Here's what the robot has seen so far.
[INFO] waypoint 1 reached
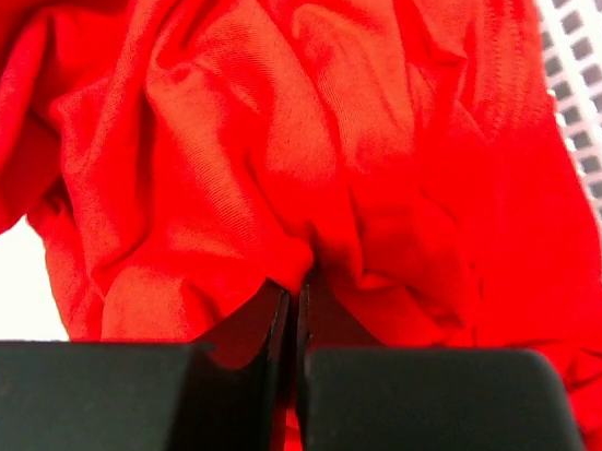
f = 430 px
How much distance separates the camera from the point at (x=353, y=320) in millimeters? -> 91 mm
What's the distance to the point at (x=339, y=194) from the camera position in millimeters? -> 123 mm
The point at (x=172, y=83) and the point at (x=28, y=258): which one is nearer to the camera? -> The point at (x=172, y=83)
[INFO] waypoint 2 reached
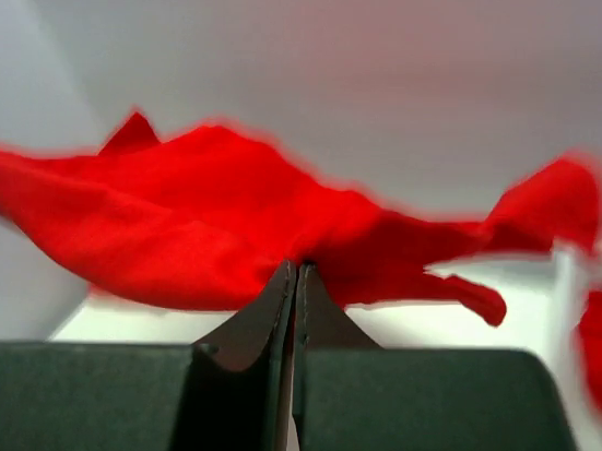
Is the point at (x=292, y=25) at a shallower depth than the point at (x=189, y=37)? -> Yep
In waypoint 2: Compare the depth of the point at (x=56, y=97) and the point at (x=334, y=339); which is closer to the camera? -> The point at (x=334, y=339)
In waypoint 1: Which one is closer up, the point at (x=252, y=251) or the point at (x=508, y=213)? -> The point at (x=252, y=251)
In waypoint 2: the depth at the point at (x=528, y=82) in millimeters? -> 545 mm
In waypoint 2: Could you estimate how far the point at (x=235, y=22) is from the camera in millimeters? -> 677 mm
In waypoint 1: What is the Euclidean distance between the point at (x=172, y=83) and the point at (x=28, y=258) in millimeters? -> 160 mm
